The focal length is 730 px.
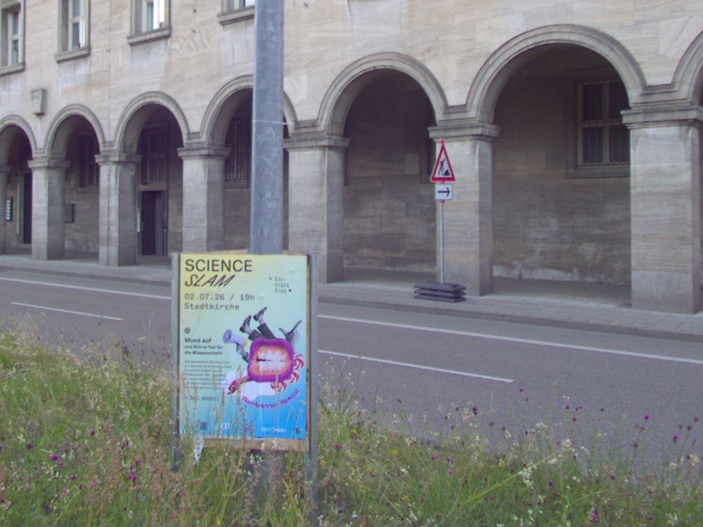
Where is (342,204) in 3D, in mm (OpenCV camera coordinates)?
(-229, -1358, 17359)

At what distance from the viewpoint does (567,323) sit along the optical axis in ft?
40.8

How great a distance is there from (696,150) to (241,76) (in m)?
10.1

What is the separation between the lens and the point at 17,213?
29156mm

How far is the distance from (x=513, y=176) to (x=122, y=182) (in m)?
10.9

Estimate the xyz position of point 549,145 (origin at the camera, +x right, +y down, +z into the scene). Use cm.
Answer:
(447, -267, 1767)

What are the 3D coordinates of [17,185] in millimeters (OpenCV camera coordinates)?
(-14115, -3123, 29156)

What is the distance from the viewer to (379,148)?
20.0 m

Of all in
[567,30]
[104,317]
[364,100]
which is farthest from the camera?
[364,100]

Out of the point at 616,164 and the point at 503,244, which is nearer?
the point at 616,164

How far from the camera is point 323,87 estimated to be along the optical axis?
54.9ft

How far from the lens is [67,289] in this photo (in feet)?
53.0

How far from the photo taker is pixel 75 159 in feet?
88.7

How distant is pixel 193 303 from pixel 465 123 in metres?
6.39

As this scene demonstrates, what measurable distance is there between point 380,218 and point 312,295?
5.52m

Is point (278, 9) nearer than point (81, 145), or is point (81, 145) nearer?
point (278, 9)

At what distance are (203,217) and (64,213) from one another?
729cm

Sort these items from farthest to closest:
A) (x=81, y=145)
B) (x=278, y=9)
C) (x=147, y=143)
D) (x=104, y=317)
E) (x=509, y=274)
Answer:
(x=81, y=145)
(x=147, y=143)
(x=509, y=274)
(x=104, y=317)
(x=278, y=9)

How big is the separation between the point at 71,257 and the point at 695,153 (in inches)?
774

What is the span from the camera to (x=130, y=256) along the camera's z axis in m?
21.3

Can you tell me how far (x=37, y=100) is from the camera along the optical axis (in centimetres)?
2254

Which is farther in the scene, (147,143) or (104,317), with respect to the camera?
(147,143)

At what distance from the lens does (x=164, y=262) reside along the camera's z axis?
2334 centimetres
